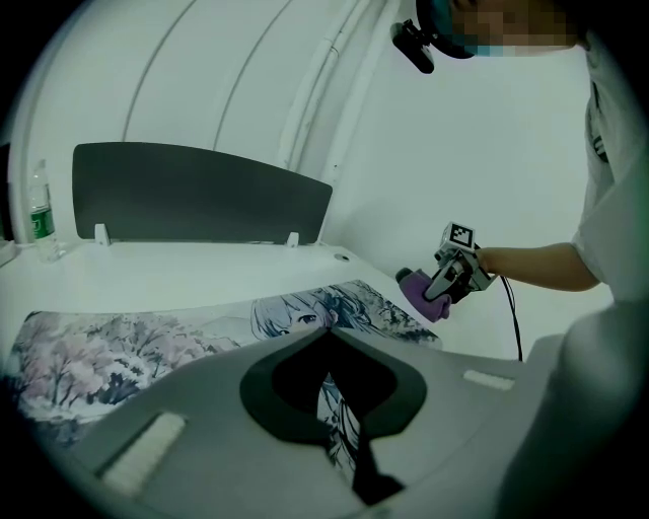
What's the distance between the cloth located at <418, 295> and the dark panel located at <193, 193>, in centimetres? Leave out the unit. 57.6
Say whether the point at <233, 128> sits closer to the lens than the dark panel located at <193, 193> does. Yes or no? no
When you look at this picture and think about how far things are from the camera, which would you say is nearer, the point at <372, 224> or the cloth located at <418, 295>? cloth located at <418, 295>
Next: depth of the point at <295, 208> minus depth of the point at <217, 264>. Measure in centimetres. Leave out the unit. 17.8
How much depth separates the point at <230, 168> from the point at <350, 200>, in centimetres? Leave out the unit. 39.2
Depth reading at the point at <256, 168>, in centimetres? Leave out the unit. 36.2
